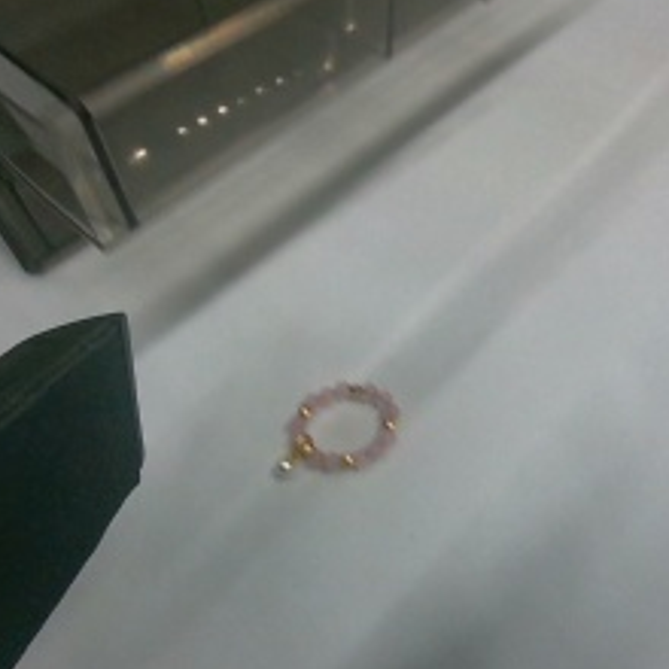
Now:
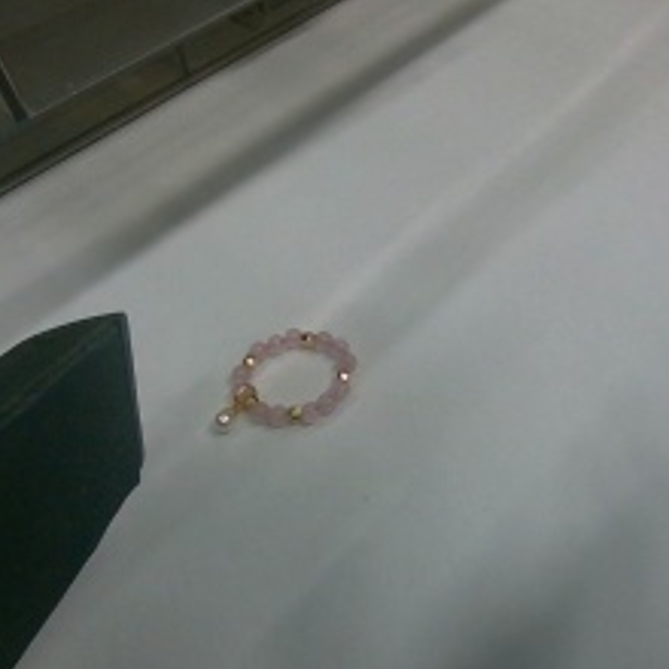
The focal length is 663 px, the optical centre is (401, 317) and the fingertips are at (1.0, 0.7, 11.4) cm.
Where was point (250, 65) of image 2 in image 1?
[296, 129]
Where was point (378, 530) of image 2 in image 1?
[424, 565]
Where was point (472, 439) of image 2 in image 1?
[505, 479]
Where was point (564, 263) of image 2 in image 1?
[583, 312]
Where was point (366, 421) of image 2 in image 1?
[411, 465]
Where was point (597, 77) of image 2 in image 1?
[609, 134]
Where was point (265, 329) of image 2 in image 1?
[317, 382]
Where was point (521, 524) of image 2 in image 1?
[548, 554]
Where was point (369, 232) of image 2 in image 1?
[406, 288]
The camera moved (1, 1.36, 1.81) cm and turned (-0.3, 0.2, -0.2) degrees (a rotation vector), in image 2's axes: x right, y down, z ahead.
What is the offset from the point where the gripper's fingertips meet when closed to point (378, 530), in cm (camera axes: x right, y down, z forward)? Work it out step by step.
Match in image 1: (424, 565)
Lens distortion: small
Without the rotation = (424, 565) rotated by (0.3, -0.2, 0.2) degrees = (421, 561)
Disparity in x = 421 - 378 = 43 px
Pixels from centre = 421 - 401 = 20 px
Depth = (focal length · move right - pixels from centre · move ahead) / disparity = (663 · 1 - 20 · 1.81) / 43 = (663 - 36.2) / 43 = 626.8 / 43 = 14.6 cm
Right of the camera = (x - centre x) · depth / focal length = (378 - 401) · 14.6 / 663 = -0.5 cm
Down from the camera = (y - centre y) · depth / focal length = (530 - 317) · 14.6 / 663 = 4.7 cm
From the fingertips = (right, down, depth) - fingertips = (-0.5, 4.7, 14.6) - (1.0, 0.7, 11.4) = (-1.5, 4.0, 3.2) cm
If I closed now, would that point be between the fingertips? no
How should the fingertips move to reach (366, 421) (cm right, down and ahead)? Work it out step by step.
Match in image 1: (411, 465)
Lens distortion: small
Without the rotation = (411, 465) rotated by (0.3, -0.2, 0.2) degrees = (408, 461)
Disparity in x = 408 - 366 = 42 px
Pixels from centre = 408 - 401 = 7 px
Depth = (focal length · move right - pixels from centre · move ahead) / disparity = (663 · 1 - 7 · 1.81) / 42 = (663 - 12.67) / 42 = 650.33 / 42 = 15.5 cm
Right of the camera = (x - centre x) · depth / focal length = (366 - 401) · 15.5 / 663 = -0.8 cm
Down from the camera = (y - centre y) · depth / focal length = (421 - 317) · 15.5 / 663 = 2.4 cm
From the fingertips = (right, down, depth) - fingertips = (-0.8, 2.4, 15.5) - (1.0, 0.7, 11.4) = (-1.8, 1.7, 4.1) cm
If I closed now, would that point be between the fingertips? no
